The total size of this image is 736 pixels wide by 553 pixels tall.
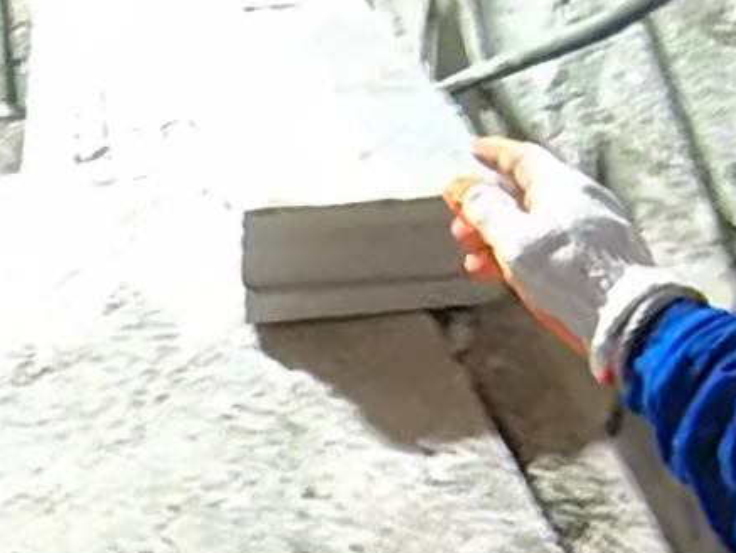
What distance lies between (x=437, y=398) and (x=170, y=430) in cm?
17.8

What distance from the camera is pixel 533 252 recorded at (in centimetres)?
55.6

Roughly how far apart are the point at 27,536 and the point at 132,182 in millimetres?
417

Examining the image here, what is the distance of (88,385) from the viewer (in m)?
0.746

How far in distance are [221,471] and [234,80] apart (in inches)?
23.34

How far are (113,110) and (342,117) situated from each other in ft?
1.183

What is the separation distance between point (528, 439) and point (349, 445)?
118 millimetres

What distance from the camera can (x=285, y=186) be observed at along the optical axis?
0.863 meters

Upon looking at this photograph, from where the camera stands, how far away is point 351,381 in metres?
0.762

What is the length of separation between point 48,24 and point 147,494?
33.28 inches

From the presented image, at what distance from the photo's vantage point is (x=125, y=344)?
0.782 m

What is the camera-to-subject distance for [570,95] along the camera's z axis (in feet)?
5.204

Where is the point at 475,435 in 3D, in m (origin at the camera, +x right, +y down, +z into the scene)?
(0.069, 0.101, 0.718)

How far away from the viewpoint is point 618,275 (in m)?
0.549

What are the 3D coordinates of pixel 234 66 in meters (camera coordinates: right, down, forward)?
(-0.149, -0.235, 1.208)

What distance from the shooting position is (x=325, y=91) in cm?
101.2

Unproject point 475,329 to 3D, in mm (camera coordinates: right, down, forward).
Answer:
(80, 38, 820)

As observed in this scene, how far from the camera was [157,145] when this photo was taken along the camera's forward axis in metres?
1.070
